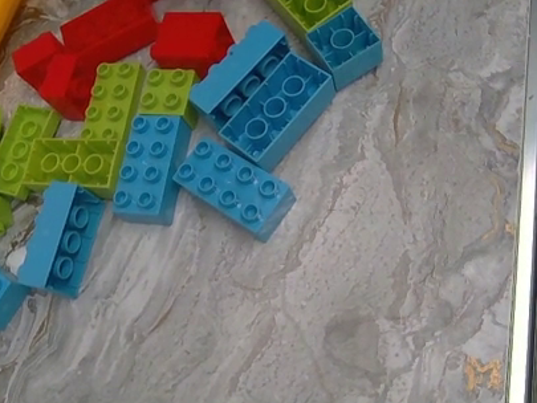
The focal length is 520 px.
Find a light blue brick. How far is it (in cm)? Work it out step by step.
Position in the image: (145, 196)
Edges: (140, 222), (163, 115)
Span in pixels = sqrt((163 - 140)^2 + (222 - 115)^2) = 109 px
Physical span ≈ 6.6 cm
Distance = focal length * physical span / span in pixels = 520 * 6.6 / 109 = 31.5 cm
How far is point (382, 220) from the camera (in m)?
0.279
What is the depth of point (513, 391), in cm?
24.2
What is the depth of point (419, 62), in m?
0.300
